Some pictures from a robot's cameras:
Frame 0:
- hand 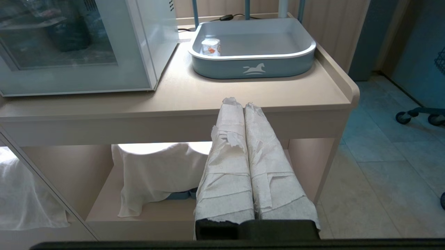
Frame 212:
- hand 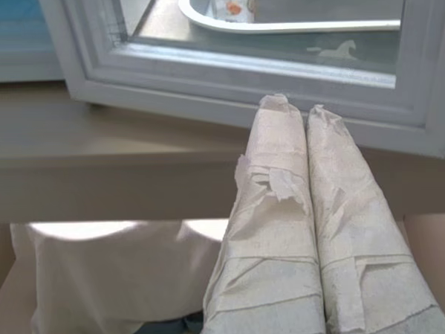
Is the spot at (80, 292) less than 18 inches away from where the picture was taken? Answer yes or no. No
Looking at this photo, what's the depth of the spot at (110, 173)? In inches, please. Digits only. 19
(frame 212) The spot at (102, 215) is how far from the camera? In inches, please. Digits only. 21
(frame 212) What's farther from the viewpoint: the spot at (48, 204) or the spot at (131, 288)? spot at (131, 288)
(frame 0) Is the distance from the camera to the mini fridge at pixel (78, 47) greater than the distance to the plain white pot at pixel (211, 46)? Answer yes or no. No
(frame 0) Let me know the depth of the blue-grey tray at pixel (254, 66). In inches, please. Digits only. 22
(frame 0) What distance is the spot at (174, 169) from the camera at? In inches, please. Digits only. 31
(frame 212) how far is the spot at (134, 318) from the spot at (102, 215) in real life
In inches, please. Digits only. 14
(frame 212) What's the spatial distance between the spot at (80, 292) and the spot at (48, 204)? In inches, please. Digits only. 12
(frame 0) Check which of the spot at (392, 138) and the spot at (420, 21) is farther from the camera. spot at (420, 21)
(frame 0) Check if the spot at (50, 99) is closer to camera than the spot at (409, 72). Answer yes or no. Yes
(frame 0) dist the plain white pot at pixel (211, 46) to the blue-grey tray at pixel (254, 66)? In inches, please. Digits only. 5
